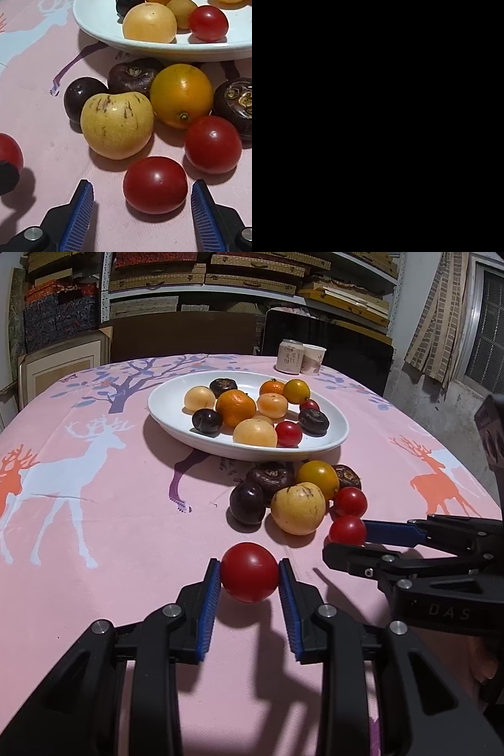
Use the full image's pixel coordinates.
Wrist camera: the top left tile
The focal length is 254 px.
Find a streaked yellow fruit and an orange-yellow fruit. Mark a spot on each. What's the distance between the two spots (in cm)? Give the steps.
Streaked yellow fruit: pixel (116, 126), depth ≈ 12.7 cm
Orange-yellow fruit: pixel (180, 93), depth ≈ 13.1 cm
Gap across the image ≈ 3.7 cm
Depth gap = 13.1 - 12.7 = 0.4 cm
Distance = √(gap across the image² + depth gap²) = √(3.7² + 0.4²) = 3.7 cm
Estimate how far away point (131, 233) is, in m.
0.123
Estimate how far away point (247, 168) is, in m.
0.130
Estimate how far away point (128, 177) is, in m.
0.119
